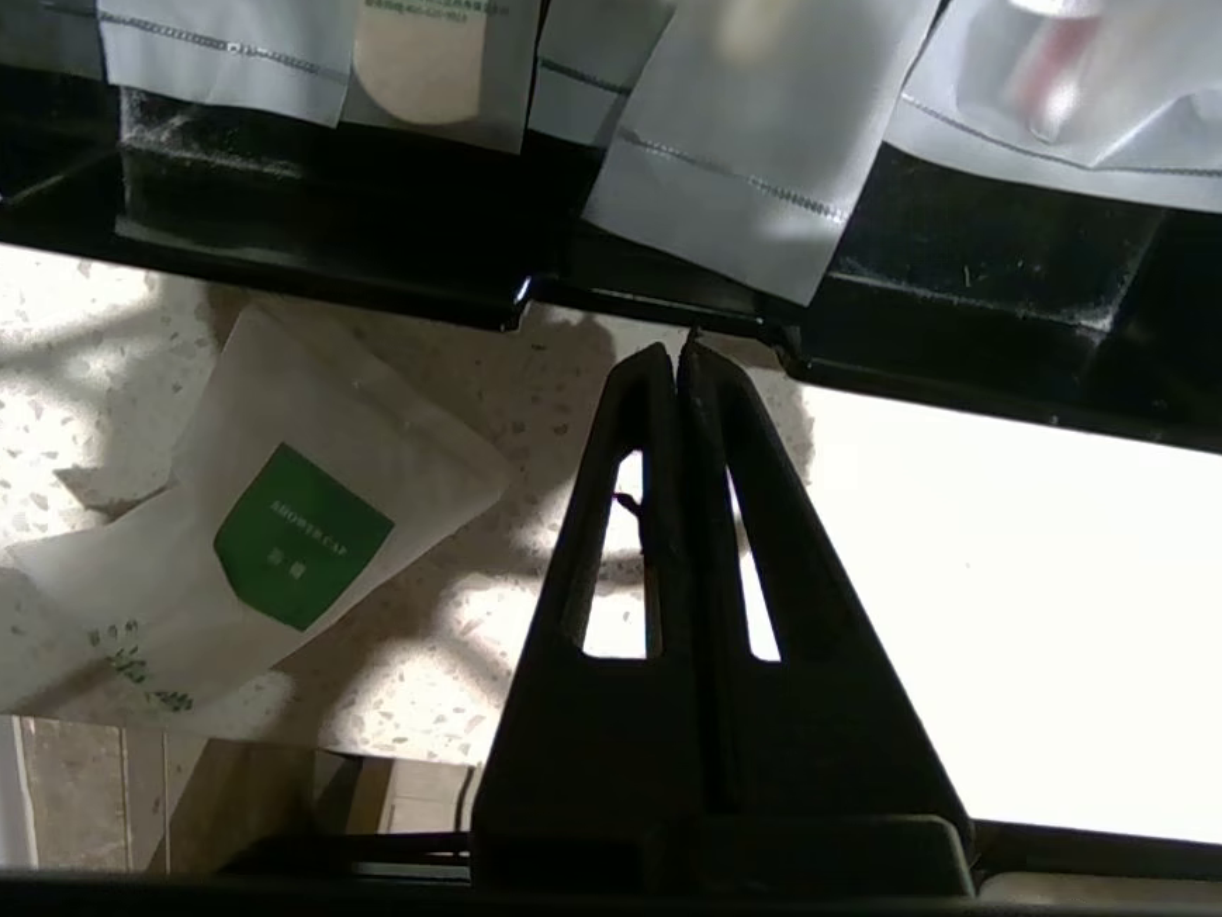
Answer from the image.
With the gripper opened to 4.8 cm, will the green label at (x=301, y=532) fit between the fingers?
Yes
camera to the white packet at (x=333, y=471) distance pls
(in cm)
17.7 cm or so.
